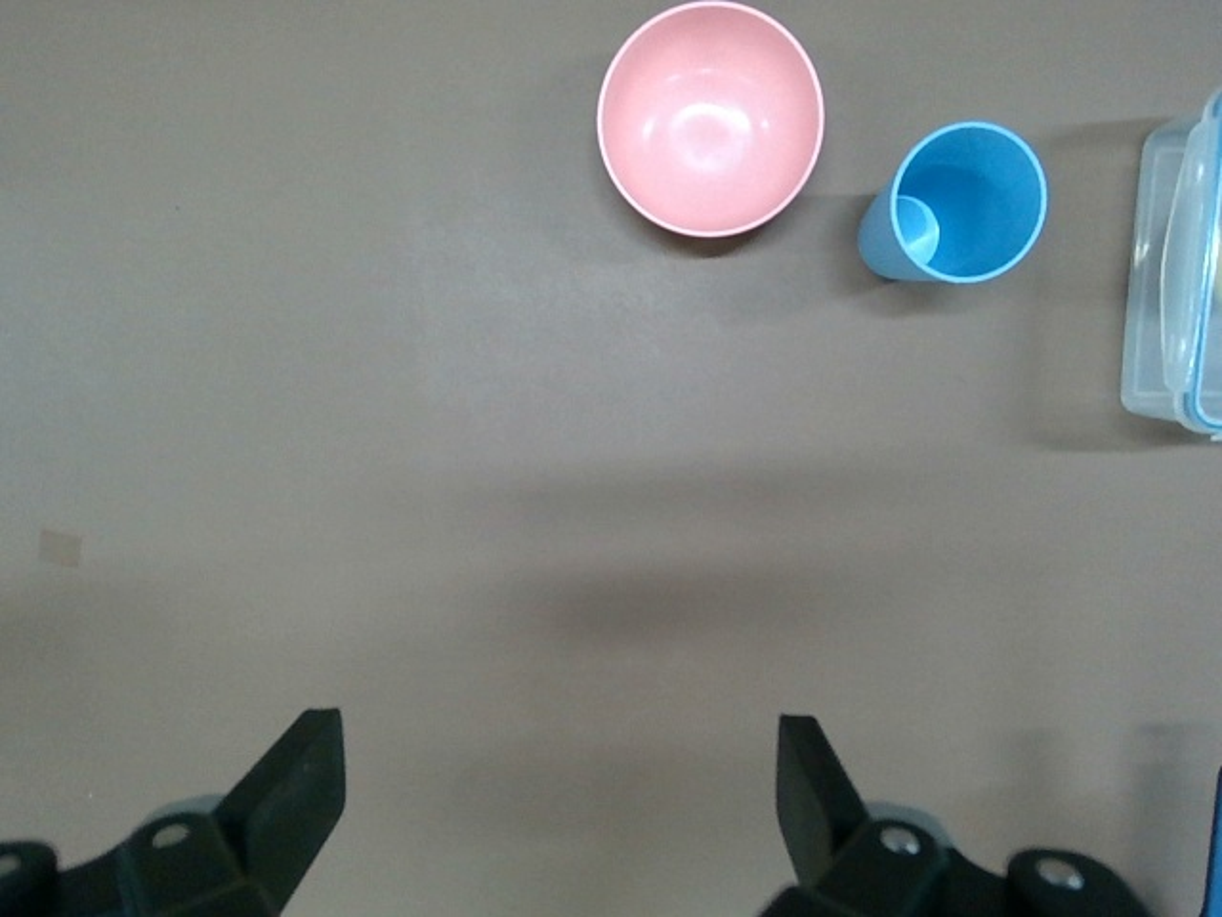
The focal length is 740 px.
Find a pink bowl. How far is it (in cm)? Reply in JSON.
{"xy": [711, 104], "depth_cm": 47.5}
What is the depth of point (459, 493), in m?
0.525
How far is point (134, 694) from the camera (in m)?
0.548
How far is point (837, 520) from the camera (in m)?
0.523
